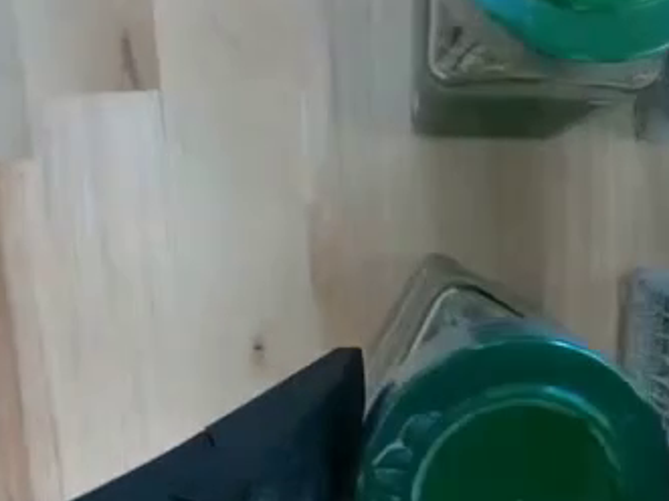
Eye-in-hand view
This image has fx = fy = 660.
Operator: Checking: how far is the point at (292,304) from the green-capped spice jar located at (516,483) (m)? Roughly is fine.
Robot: Approximately 0.16 meters.
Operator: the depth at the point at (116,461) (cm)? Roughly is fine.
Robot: Approximately 25 centimeters.
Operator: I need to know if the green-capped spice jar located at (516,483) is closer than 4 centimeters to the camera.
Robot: No.
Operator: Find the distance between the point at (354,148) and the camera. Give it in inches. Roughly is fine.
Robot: Approximately 8 inches.
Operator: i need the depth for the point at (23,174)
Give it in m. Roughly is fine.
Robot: Approximately 0.24 meters.
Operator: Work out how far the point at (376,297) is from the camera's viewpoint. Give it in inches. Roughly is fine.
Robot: Approximately 9 inches.
